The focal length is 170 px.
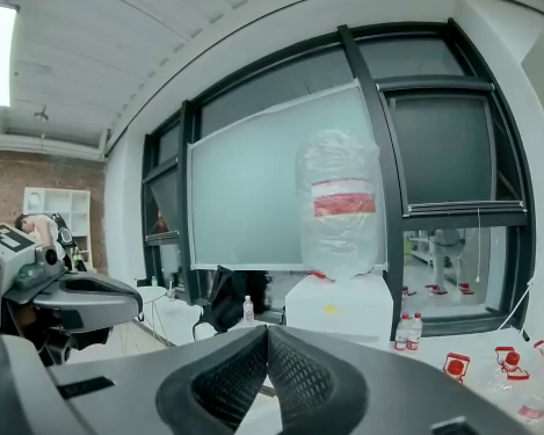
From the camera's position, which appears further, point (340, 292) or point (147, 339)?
point (147, 339)

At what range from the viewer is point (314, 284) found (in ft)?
1.86

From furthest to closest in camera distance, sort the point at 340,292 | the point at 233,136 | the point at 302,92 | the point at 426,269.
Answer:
1. the point at 233,136
2. the point at 302,92
3. the point at 426,269
4. the point at 340,292

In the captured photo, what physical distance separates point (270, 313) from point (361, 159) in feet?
4.22

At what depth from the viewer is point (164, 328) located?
1.36 m

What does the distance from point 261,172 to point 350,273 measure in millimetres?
1100

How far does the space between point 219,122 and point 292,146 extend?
966mm

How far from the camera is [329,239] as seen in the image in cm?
49.5

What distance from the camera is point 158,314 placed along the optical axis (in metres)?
1.40

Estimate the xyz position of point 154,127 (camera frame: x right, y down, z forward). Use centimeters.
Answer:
(-173.2, -139.6, 222.4)

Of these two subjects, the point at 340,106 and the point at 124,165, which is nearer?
the point at 340,106

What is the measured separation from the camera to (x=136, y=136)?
221.4 centimetres

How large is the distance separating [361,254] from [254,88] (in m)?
1.80

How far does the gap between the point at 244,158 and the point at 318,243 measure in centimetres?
118.3

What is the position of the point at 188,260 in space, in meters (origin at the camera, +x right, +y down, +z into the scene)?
(-0.880, 0.439, 1.695)

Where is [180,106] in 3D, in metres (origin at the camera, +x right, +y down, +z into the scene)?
(-1.153, -1.452, 1.932)

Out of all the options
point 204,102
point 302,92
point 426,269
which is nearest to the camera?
point 426,269

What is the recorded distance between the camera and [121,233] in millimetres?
1970

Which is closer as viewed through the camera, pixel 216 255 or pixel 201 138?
pixel 216 255

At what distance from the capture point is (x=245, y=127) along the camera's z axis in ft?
4.88

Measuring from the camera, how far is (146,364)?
44 millimetres

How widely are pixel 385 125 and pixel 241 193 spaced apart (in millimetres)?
1136

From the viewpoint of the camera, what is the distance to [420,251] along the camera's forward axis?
1043 millimetres
